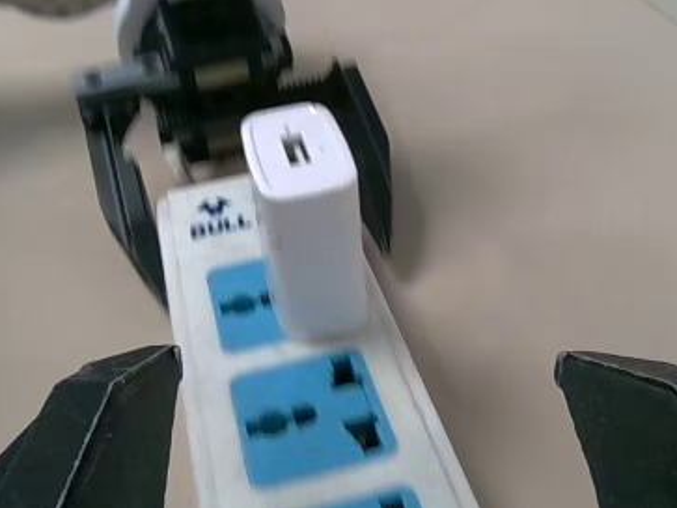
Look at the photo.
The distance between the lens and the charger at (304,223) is 15.9 centimetres.
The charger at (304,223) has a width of 2.2 centimetres.
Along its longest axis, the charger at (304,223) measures 5.7 centimetres.
